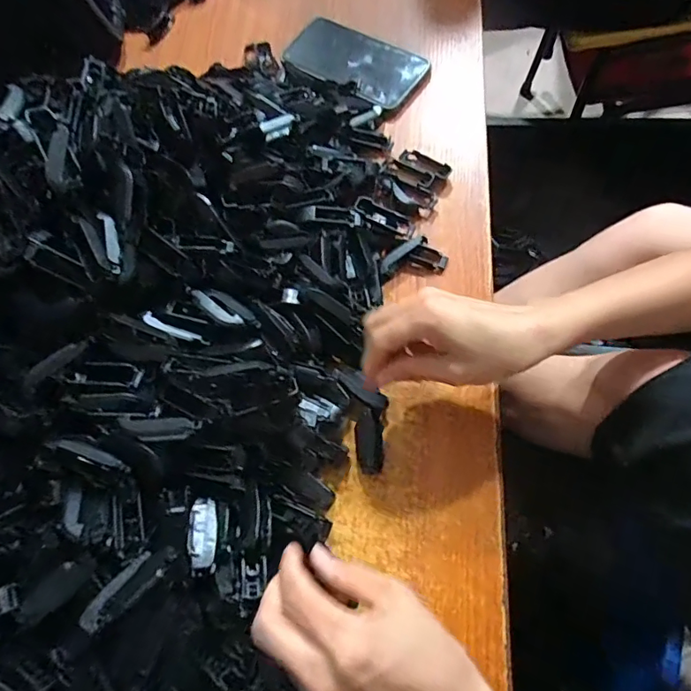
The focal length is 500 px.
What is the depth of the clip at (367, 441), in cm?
39.5
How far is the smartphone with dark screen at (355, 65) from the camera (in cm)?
54.5
